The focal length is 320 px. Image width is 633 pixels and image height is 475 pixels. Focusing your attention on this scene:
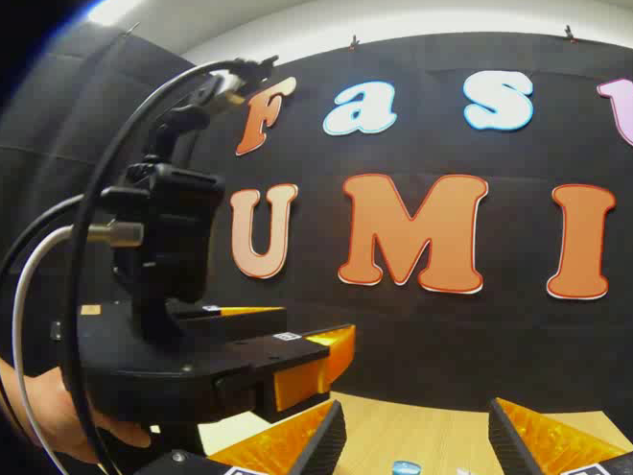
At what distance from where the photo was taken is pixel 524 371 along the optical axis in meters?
0.55

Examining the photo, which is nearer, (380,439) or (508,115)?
(380,439)

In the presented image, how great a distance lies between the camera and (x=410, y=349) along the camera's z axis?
27.71 inches

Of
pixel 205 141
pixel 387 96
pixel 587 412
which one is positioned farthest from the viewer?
pixel 205 141

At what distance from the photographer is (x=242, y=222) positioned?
1.02m

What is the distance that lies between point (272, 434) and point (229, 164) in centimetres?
115.0

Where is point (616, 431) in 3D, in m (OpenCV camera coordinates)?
(0.664, 0.529, 0.312)

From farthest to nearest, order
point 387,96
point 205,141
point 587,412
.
point 205,141 → point 387,96 → point 587,412

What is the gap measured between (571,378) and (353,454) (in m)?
0.57

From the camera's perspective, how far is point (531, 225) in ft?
1.90

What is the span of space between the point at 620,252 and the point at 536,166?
1.069 feet

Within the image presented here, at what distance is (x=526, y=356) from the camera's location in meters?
0.55

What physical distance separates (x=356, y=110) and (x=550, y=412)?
1.15m

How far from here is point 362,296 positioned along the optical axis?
2.536 ft

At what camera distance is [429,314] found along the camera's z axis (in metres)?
0.68

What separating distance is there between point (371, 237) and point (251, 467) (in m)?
0.72

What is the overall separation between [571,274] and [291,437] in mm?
715

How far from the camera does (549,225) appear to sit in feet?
1.83

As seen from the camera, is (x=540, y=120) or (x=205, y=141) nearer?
(x=540, y=120)

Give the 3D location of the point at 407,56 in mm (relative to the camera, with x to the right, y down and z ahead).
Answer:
(241, -710, 850)

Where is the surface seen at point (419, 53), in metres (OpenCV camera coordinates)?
(0.277, -0.720, 0.828)

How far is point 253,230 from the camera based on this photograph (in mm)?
990
